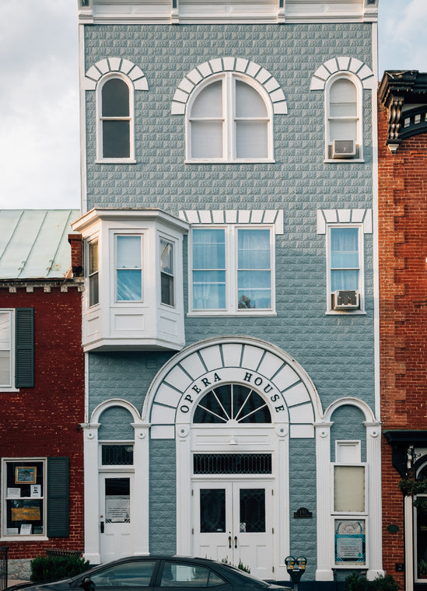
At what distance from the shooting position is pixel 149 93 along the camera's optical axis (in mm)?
19737

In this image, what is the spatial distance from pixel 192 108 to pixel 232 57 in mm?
1460

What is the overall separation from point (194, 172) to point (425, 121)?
17.4 ft

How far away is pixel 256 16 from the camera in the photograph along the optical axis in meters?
19.9

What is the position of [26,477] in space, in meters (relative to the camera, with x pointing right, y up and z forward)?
(-4.07, -3.97, 18.89)

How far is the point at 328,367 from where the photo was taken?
62.4 ft

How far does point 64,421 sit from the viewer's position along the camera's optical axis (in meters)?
18.9

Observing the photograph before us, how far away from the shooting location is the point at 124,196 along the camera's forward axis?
1946cm

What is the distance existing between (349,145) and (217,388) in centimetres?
617

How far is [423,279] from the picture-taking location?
758 inches

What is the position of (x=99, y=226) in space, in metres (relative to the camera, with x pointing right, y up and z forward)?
(-2.45, 1.47, 18.63)

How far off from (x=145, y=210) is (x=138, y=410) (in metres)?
4.33

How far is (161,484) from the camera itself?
18629 mm

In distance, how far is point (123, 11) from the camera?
19.9 metres

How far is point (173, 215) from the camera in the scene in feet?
63.2

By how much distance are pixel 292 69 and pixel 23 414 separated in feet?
32.1

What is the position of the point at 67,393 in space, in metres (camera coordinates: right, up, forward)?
(-3.19, -2.13, 18.93)

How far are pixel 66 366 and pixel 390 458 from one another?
7.30 m
